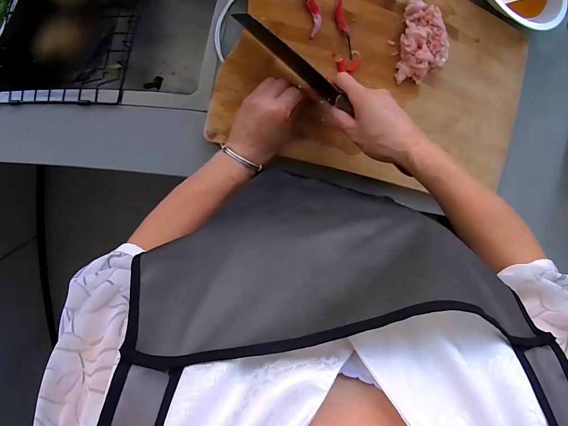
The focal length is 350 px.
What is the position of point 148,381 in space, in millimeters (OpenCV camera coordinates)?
(-73, 85, 158)

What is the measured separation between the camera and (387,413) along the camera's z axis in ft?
0.51

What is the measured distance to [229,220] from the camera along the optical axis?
24.7cm

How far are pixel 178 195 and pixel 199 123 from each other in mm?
124

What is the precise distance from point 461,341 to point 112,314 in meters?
0.23

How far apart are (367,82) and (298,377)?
39.4 centimetres

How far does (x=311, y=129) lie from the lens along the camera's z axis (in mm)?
450

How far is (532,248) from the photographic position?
0.28 m

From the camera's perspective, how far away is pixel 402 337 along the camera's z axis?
17.8 cm

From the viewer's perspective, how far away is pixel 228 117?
432 mm

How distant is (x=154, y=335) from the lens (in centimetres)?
18.1

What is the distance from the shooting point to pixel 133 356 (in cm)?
16.2

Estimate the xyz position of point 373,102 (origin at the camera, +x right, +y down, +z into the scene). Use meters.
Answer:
(0.089, -0.115, 0.340)

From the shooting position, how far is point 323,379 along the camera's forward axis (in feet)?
0.50

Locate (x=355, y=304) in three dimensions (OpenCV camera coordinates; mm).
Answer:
(37, 48, 178)
